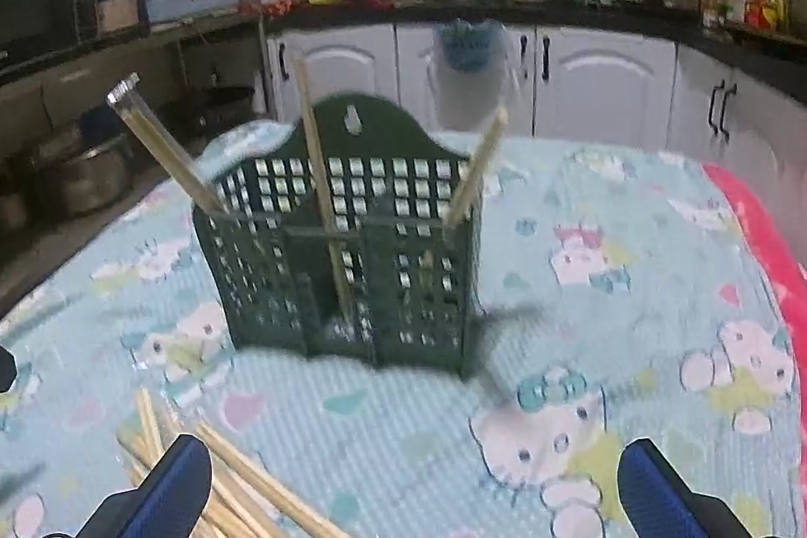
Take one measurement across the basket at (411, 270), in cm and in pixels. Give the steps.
True size: about 17.5 cm
Opposite edges: (325, 353), (355, 94)
Apparent size = sqrt((355 - 325)^2 + (353 - 94)^2) = 261 px
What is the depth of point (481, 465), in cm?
26.3
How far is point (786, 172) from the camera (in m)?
0.591
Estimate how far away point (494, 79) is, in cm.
135.8
